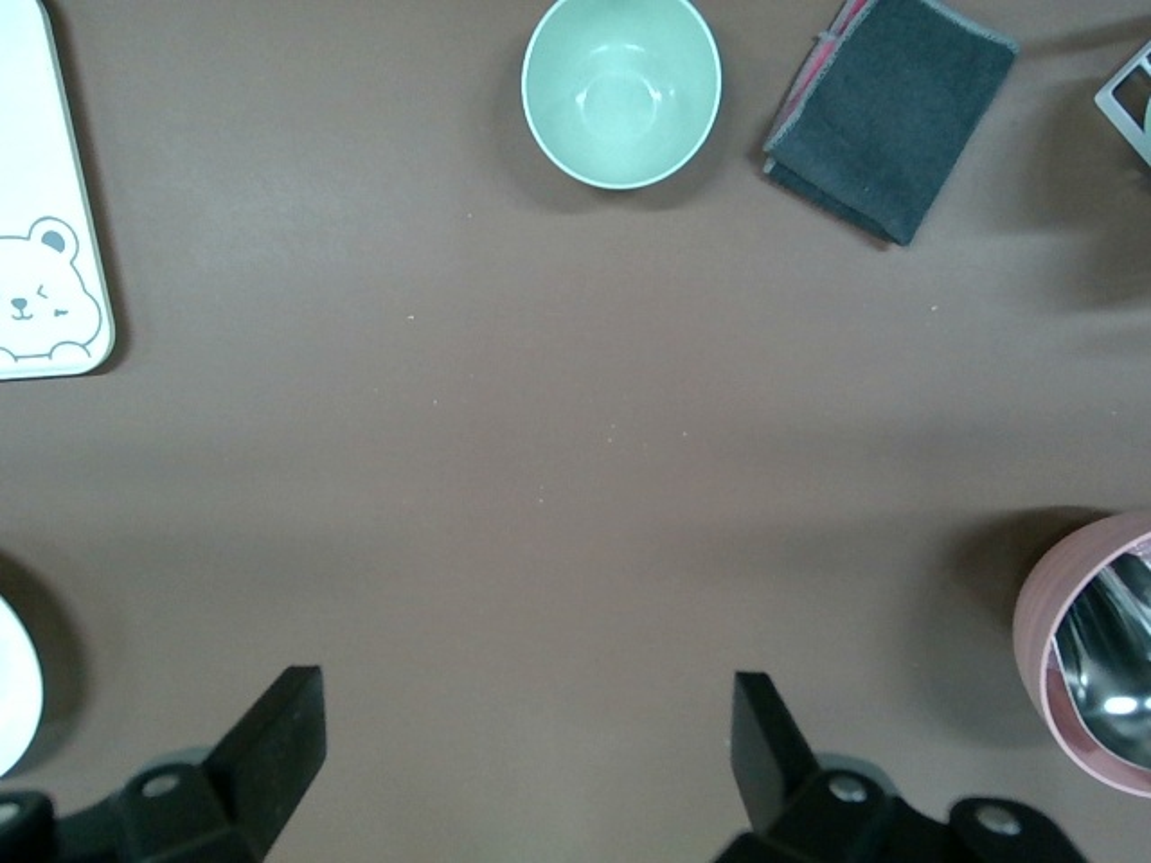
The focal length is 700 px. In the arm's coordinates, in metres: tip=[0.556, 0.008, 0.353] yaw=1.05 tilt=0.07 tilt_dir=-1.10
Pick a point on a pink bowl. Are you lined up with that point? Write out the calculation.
Pink bowl: pixel (1065, 570)
Spot straight below the gripper: (579, 432)
Offset right in the picture ~ 0.320 m
Offset up in the picture ~ -0.084 m
Picture right, in the arm's axes = (cos(yaw), sin(yaw)) = (cos(1.05), sin(1.05)) = (0.498, 0.867)
Picture up, in the arm's axes = (-sin(yaw), cos(yaw)) = (-0.867, 0.498)
Move = offset right * picture right + offset up * picture up = 0.320 * (0.498, 0.867) + (-0.084) * (-0.867, 0.498) = (0.232, 0.236) m
New position = tip + move = (0.556, 0.008) + (0.232, 0.236) = (0.788, 0.244) m
Length of the move = sqrt(0.232**2 + 0.236**2) = 0.331 m
Lined up (within 0.02 m)? 0.331 >= 0.02, so no
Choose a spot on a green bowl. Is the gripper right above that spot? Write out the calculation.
Green bowl: pixel (621, 72)
Spot straight below the gripper: (579, 432)
Offset right in the picture ~ 0.032 m
Offset up in the picture ~ 0.242 m
Picture right, in the arm's axes = (cos(yaw), sin(yaw)) = (cos(1.05), sin(1.05)) = (0.498, 0.867)
Picture up, in the arm's axes = (-sin(yaw), cos(yaw)) = (-0.867, 0.498)
Move = offset right * picture right + offset up * picture up = 0.032 * (0.498, 0.867) + 0.242 * (-0.867, 0.498) = (-0.194, 0.148) m
New position = tip + move = (0.556, 0.008) + (-0.194, 0.148) = (0.362, 0.156) m
Length of the move = sqrt((-0.194)**2 + 0.148**2) = 0.244 m
Lined up (within 0.02 m)? 0.244 >= 0.02, so no
